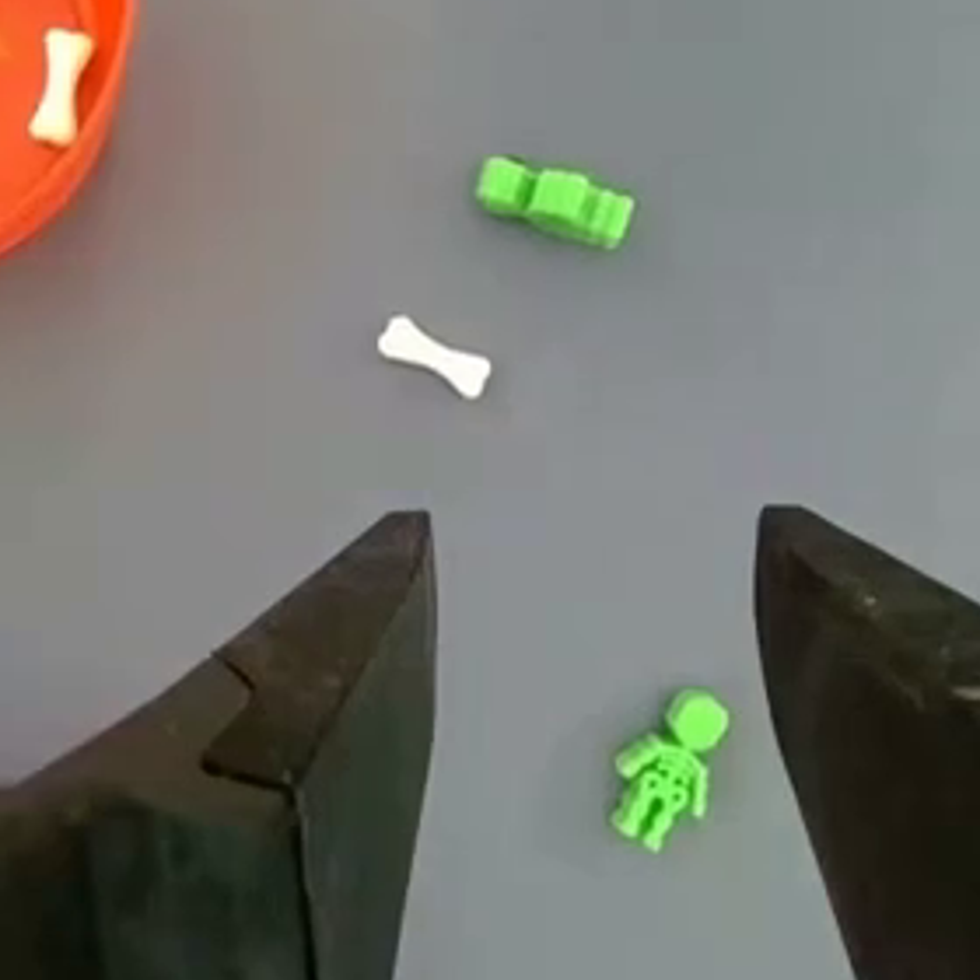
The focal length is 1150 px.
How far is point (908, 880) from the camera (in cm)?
7.7
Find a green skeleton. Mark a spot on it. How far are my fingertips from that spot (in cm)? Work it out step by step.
Where the fingertips would meet: pixel (595, 580), depth ≈ 10.9 cm
Green skeleton: pixel (666, 761), depth ≈ 24.6 cm
Forward = object depth - fingertip depth = 24.6 - 10.9 = 13.7 cm
Right of the fingertips ≈ 2.9 cm
Down from the fingertips ≈ 6.2 cm
Distance = √(forward² + right² + down²) = √(13.7² + 2.9² + 6.2²) = 15.3 cm
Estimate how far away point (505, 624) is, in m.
0.253
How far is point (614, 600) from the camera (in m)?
0.258
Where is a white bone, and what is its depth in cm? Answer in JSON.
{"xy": [407, 344], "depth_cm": 25.4}
